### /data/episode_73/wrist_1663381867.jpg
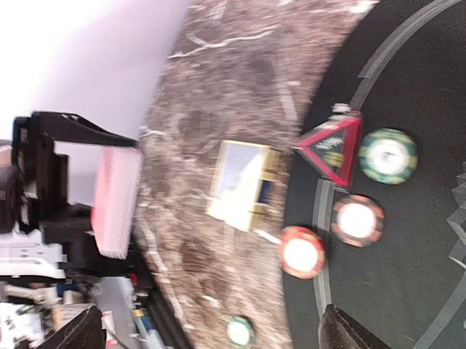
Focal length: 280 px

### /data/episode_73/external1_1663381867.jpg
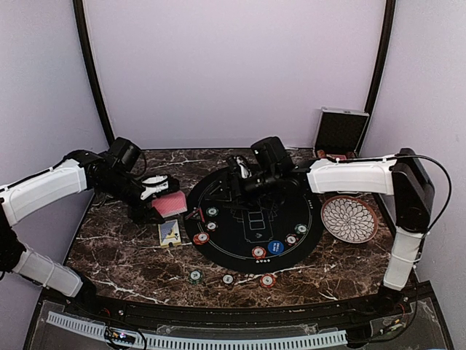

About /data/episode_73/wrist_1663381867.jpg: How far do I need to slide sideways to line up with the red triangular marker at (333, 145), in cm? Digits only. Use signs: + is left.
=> -10
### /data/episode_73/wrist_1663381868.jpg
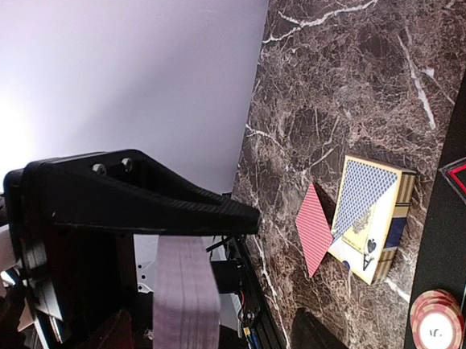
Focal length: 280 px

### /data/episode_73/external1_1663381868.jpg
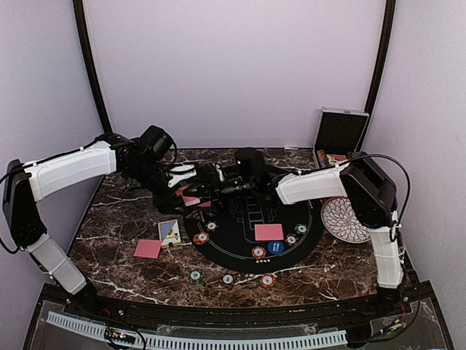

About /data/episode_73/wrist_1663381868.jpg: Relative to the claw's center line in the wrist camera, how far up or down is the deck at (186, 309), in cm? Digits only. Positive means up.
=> 4
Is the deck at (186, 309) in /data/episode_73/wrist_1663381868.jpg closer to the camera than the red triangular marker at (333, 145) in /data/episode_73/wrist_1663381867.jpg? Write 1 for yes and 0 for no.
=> 1
